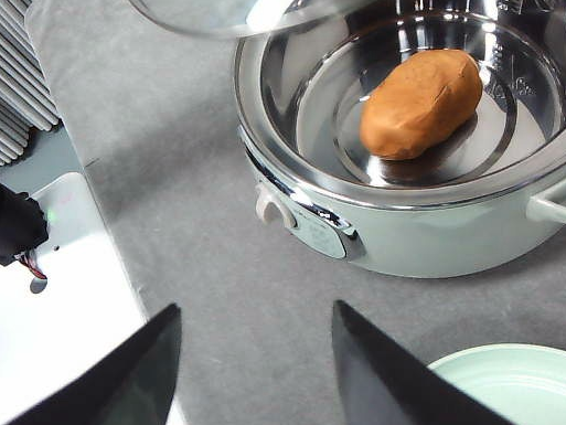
> would the potato be more than 100mm across
No
> what length is the potato
No need to be exact. Reply in plain English.
Physically, the potato is about 90mm in length.
> Give the depth of the potato relative to the camera. No need to be exact. Reply in plain English.
The camera is separated from the potato by 326mm.
